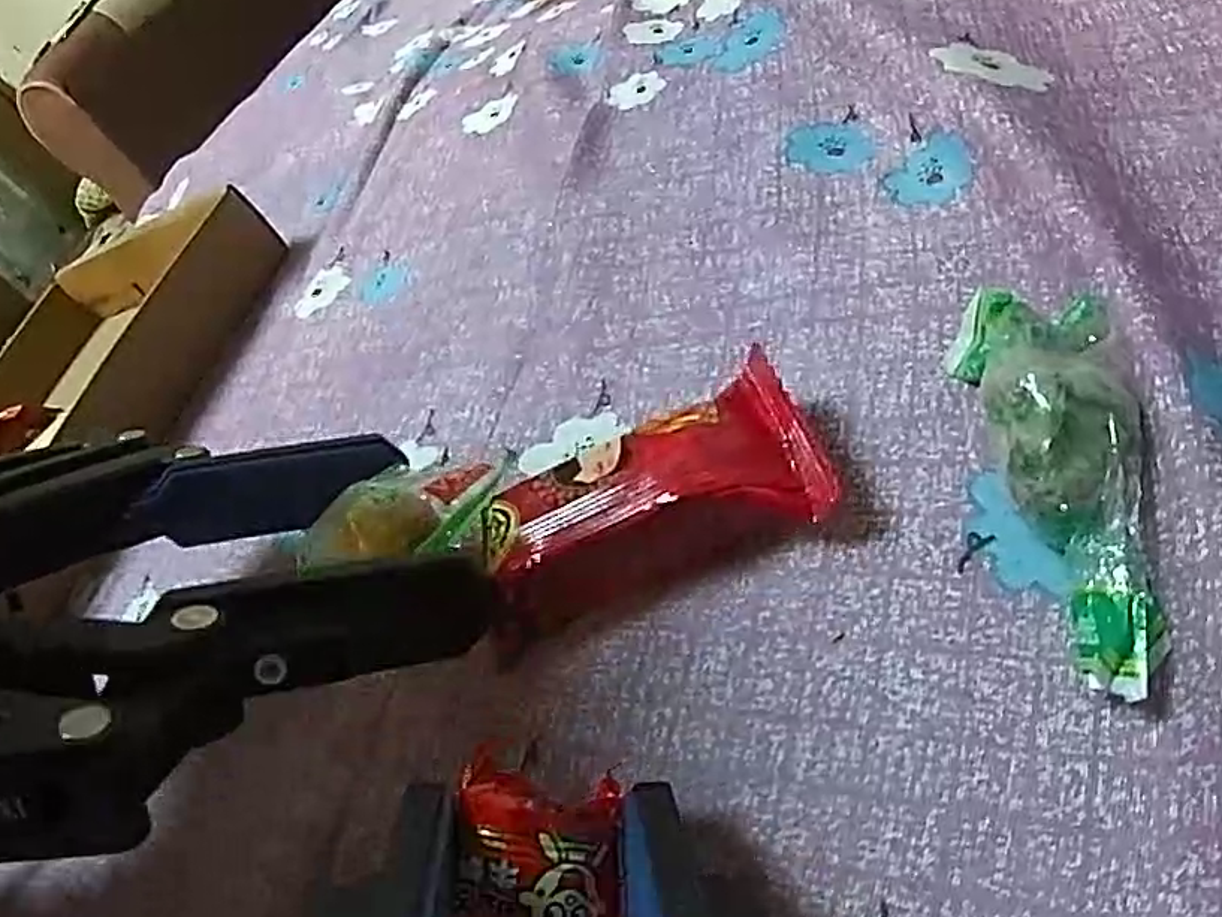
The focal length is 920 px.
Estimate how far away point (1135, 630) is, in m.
0.095
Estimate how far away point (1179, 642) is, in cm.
9.4
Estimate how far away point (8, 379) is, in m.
0.426
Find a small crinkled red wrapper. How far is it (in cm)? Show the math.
Location: (727, 471)
Endpoints: (502, 599), (805, 423)
Apparent size = sqrt((805 - 502)^2 + (599 - 423)^2) = 350 px
True size ≈ 5.5 cm
Distance from the camera = focal length * true size / apparent size = 920 * 5.5 / 350 = 14.5 cm
